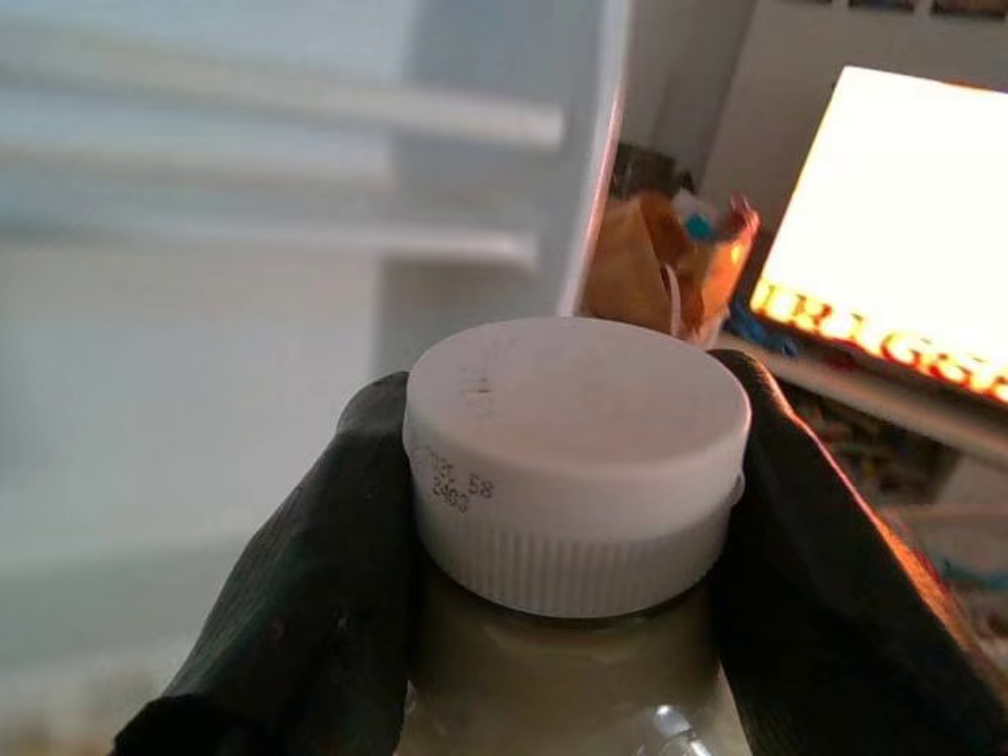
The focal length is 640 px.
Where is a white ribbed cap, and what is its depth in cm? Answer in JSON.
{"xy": [575, 444], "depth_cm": 5.9}
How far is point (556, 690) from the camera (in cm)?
6.4
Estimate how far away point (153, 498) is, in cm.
29.7
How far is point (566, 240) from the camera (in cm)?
23.9
